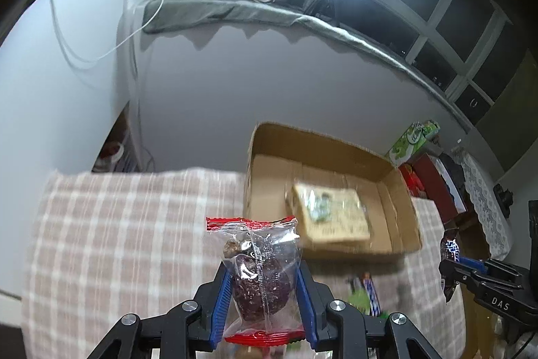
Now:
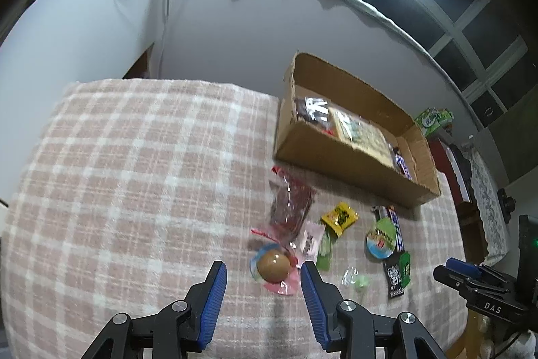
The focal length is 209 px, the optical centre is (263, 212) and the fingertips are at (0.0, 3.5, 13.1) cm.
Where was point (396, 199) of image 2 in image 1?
[374, 261]
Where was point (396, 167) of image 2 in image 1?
[370, 236]
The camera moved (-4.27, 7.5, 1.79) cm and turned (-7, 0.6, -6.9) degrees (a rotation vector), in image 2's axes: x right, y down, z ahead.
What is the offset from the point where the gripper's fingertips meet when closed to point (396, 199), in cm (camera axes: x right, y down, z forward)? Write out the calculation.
Match in image 1: (374, 261)
Lens distortion: too large to triangulate
Depth by eye ≈ 25.9 cm
Right of the camera ≈ 19.2 cm
Down from the camera ≈ -1.8 cm
Offset = (right, down, depth) - fingertips = (19.2, -1.8, 25.9) - (0.0, 3.5, 13.1) = (19.2, -5.3, 12.8) cm
Would the fingertips close on that exact spot? no
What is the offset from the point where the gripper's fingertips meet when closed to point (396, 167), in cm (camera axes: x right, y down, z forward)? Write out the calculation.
Match in image 1: (370, 236)
Lens distortion: too large to triangulate
Depth by eye ≈ 24.9 cm
Right of the camera ≈ 18.9 cm
Down from the camera ≈ -6.4 cm
Offset = (right, down, depth) - fingertips = (18.9, -6.4, 24.9) - (0.0, 3.5, 13.1) = (18.9, -9.9, 11.8) cm
Would the fingertips close on that exact spot? no
